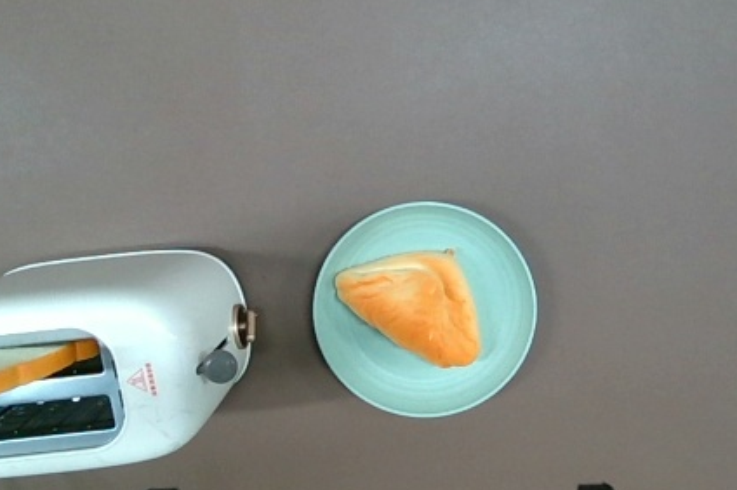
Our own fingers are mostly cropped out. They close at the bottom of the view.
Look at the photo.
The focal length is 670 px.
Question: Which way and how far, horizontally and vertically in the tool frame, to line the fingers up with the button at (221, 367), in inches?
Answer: Shift 5.5 inches left and 2.8 inches down.

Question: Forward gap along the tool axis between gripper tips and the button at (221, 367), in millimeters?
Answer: Roughly 314 millimeters.

